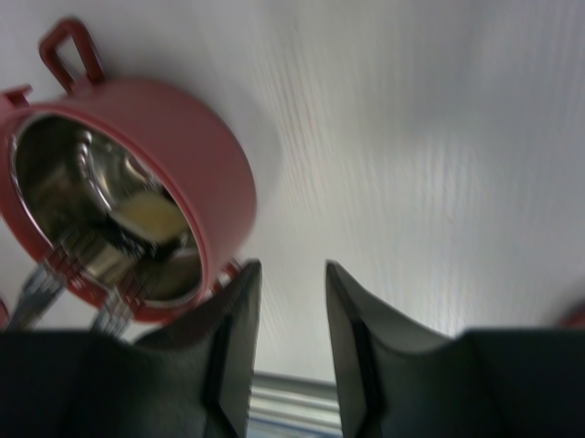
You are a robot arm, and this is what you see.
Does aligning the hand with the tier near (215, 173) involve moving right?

no

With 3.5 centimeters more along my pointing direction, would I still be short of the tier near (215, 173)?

yes

